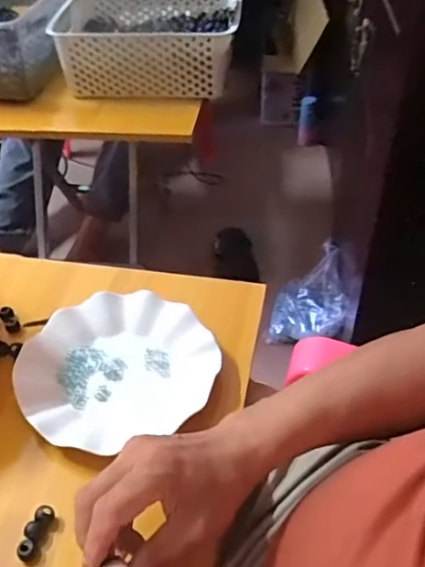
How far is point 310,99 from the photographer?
173.7 centimetres

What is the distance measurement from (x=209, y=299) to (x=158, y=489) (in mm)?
323

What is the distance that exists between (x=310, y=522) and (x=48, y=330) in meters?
0.315

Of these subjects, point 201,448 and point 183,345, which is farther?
point 183,345

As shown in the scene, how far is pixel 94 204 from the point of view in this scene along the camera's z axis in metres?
1.395

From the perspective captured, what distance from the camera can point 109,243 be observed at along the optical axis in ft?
4.686

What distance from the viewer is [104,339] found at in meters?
0.563

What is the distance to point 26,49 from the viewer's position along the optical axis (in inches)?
40.05

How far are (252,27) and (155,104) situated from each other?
2.840ft

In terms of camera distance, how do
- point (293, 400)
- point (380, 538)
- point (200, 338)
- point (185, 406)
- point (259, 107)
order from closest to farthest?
point (380, 538) → point (293, 400) → point (185, 406) → point (200, 338) → point (259, 107)

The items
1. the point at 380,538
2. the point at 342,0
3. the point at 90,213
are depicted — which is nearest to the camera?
the point at 380,538

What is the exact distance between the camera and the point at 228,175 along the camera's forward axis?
68.51 inches

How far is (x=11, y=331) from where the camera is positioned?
1.918 ft

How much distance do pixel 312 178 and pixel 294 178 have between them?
55 millimetres

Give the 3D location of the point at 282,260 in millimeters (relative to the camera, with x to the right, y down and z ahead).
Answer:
(180, -57, 1455)

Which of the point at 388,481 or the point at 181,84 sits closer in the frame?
the point at 388,481

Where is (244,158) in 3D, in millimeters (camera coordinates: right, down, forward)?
(97, -384, 1754)

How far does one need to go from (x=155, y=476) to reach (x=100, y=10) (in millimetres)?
976

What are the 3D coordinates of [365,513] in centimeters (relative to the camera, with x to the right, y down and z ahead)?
(9.5, 14.4, 34.8)

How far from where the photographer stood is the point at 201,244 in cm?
169.7

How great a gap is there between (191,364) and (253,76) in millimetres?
1467

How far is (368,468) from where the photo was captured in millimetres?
393

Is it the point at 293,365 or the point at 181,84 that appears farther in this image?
the point at 181,84
